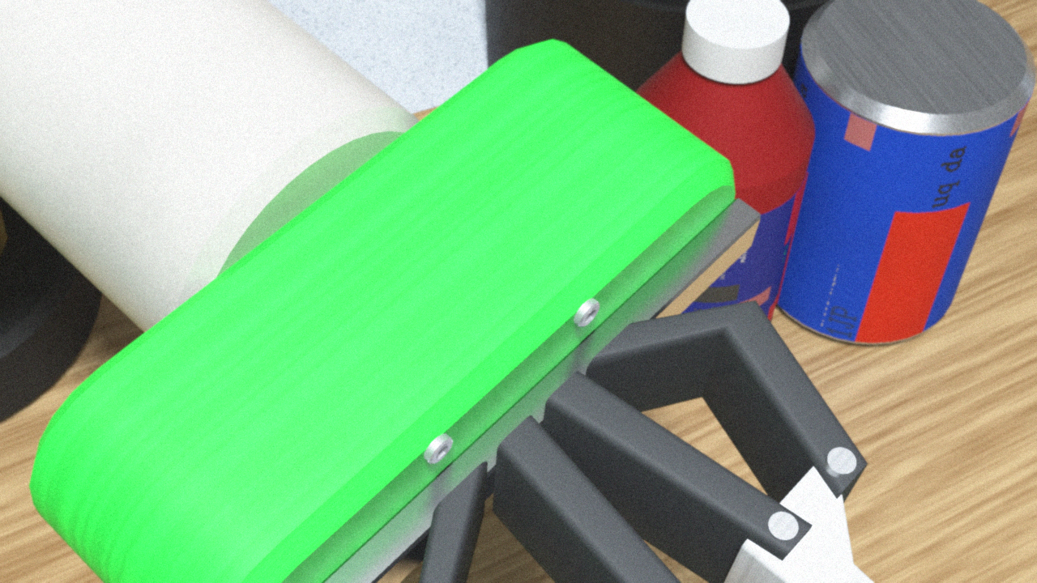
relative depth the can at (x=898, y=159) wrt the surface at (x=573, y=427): 21.0 centimeters
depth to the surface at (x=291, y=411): 20.5 centimeters
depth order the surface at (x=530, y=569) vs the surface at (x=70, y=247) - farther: the surface at (x=530, y=569)
